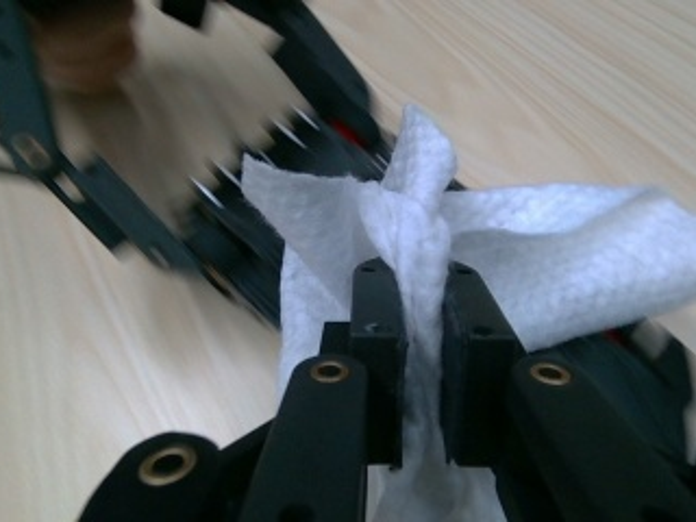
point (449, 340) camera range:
8.1 cm
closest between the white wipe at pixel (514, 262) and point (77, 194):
the white wipe at pixel (514, 262)
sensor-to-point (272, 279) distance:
12.8 cm
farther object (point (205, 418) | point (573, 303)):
point (205, 418)
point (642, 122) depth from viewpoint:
18.9 cm
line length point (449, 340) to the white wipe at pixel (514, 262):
3.0 cm
